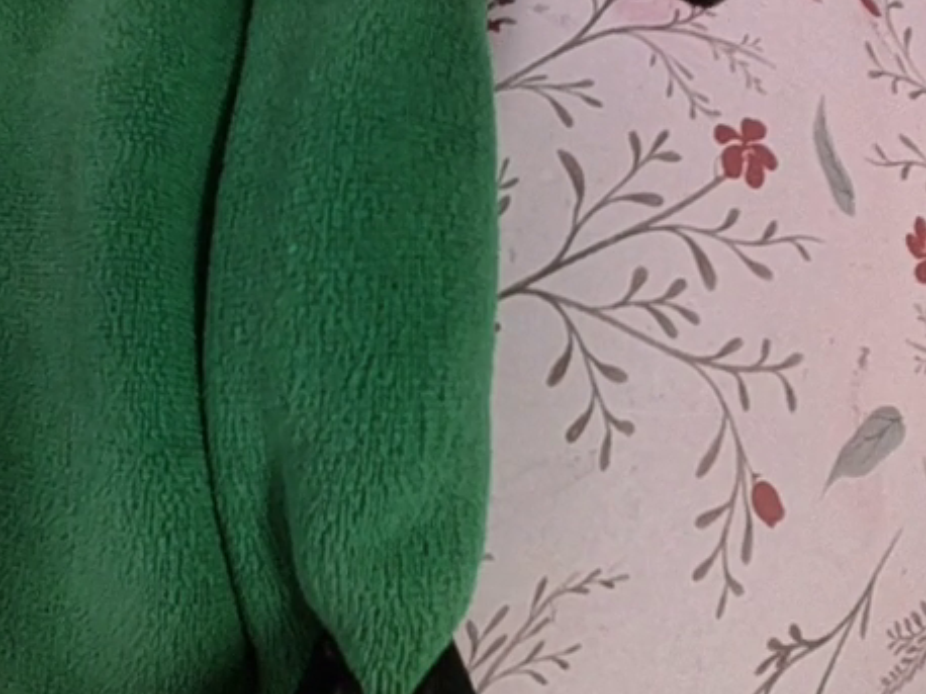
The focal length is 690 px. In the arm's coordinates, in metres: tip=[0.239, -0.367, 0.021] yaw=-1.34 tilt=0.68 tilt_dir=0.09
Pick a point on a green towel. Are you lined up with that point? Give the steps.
Green towel: pixel (120, 175)
Going straight down, the gripper lands at: (385, 654)
Error right in the image ≈ -0.040 m
Error up in the image ≈ 0.069 m
Image right, in the arm's axes = (cos(yaw), sin(yaw)) = (cos(-1.34), sin(-1.34)) = (0.229, -0.973)
Image up, in the arm's axes = (-sin(yaw), cos(yaw)) = (0.973, 0.229)
Move = error right × image right + error up × image up = -0.040 × (0.229, -0.973) + 0.069 × (0.973, 0.229) = (0.058, 0.055) m
Goal = tip + move = (0.239, -0.367) + (0.058, 0.055) = (0.297, -0.312) m
Length of the move = √(0.058² + 0.055²) = 0.080 m
Lined up (within 0.02 m)? 0.080 ≥ 0.02, so no
